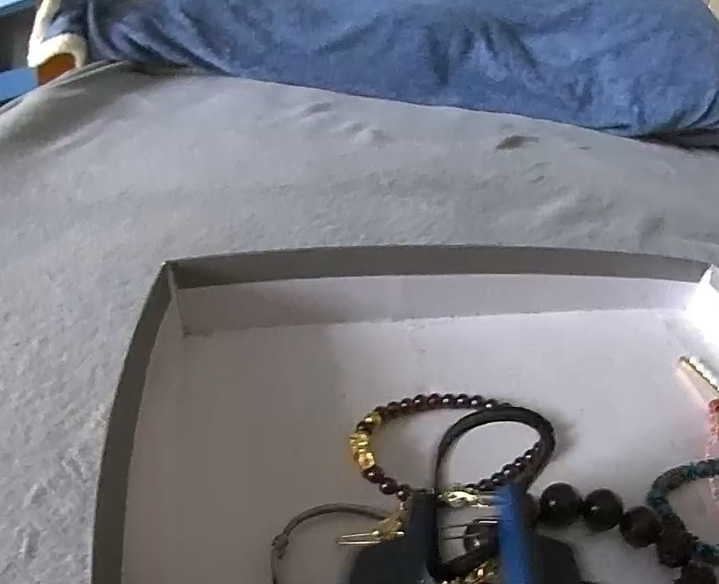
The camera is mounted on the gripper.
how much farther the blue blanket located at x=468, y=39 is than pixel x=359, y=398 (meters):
0.594
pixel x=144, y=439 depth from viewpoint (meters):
0.140
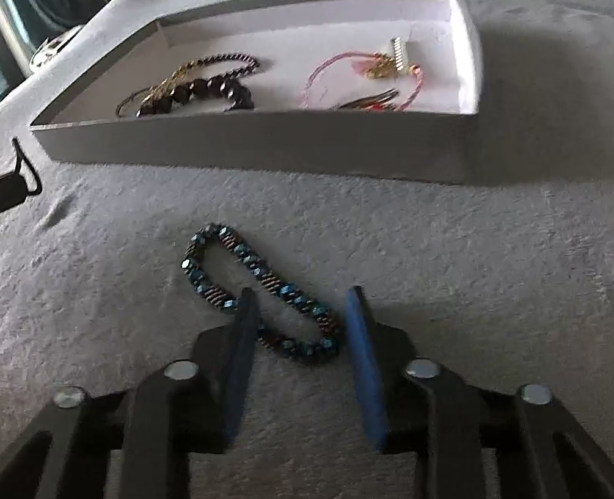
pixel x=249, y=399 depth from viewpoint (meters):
0.115
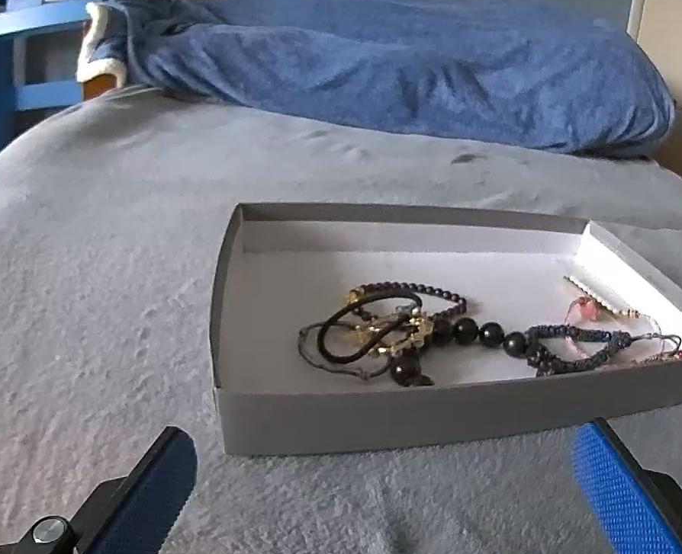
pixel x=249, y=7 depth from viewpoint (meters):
1.107
